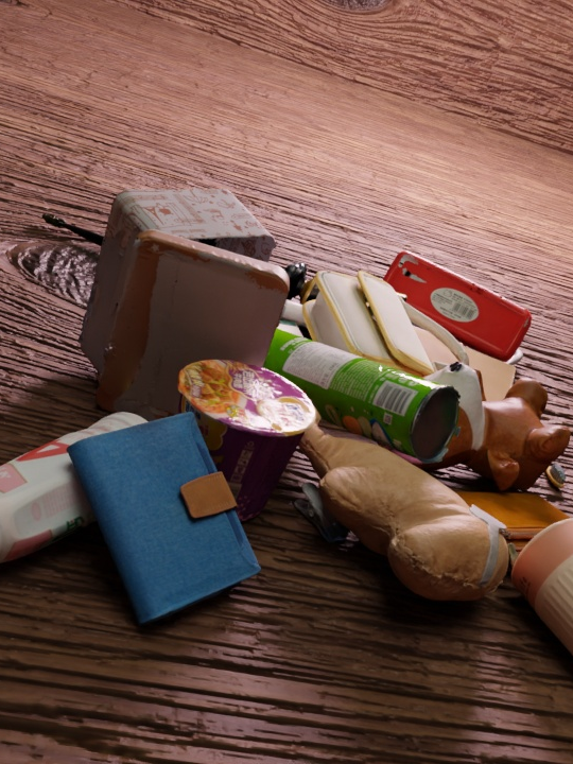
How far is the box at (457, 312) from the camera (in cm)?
127.7
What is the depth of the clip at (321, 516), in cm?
81.2
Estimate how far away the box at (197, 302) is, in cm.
85.0
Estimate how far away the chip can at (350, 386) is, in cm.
89.3
